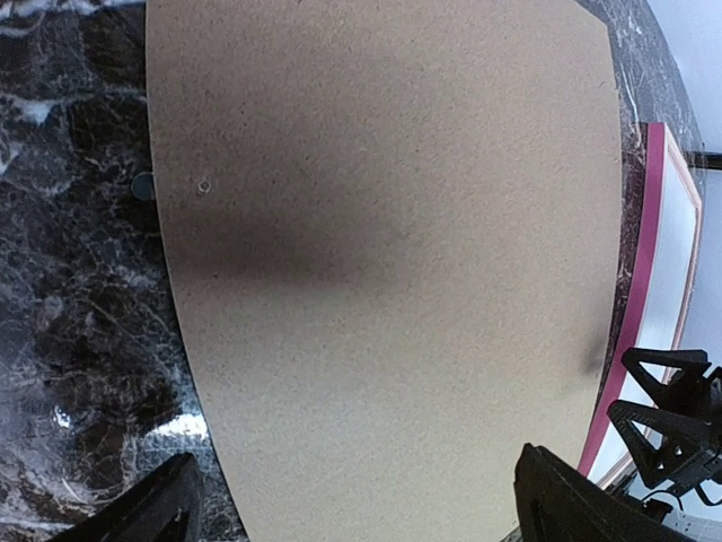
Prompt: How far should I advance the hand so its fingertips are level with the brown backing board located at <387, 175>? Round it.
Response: 0.07 meters.

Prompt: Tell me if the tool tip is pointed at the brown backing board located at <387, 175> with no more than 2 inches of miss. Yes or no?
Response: No.

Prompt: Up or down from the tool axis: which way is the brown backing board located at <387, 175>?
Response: Up.

